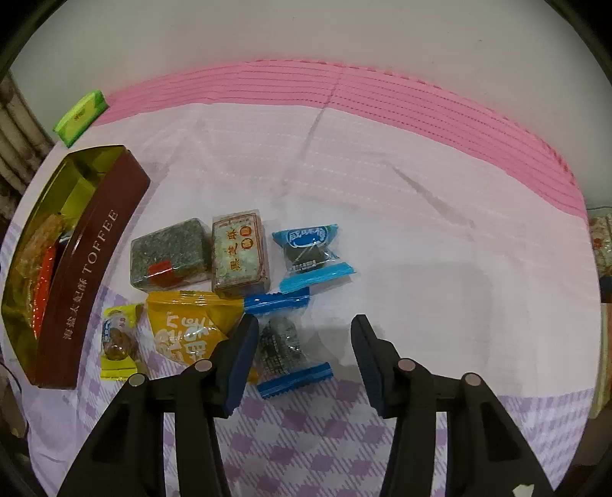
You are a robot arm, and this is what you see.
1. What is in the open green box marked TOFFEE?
The box marked TOFFEE is brown on the outside, not green, and it holds some wrapped items.
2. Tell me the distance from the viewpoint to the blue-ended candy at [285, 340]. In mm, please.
About 118 mm.
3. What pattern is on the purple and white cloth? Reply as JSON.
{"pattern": "checked"}
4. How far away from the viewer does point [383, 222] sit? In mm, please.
About 160 mm.
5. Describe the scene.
Several wrapped sweets and snacks lie on a table covered with pale and checked cloth, next to an open brown box with a gold inside. Two black gripper fingers reach in from the bottom of the view. A pink striped band runs along the far edge of the table.
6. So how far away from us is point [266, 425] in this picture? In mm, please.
About 114 mm.
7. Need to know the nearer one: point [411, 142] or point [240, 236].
Point [240, 236].
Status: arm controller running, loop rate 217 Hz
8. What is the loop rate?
217 Hz
